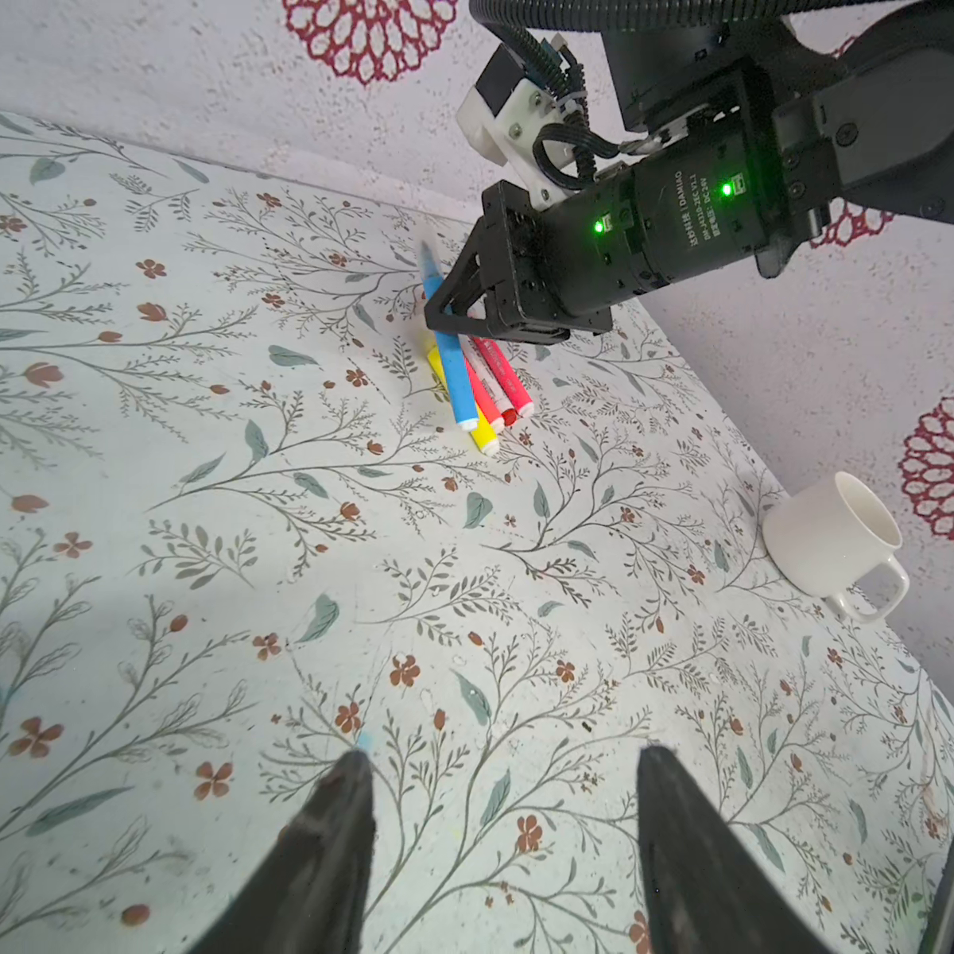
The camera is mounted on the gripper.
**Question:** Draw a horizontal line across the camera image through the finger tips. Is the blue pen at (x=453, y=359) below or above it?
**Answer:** above

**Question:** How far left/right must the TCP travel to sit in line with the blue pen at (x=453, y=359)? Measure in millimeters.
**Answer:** left 41 millimeters

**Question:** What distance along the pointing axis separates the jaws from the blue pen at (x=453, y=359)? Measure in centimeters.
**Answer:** 35.0 centimeters

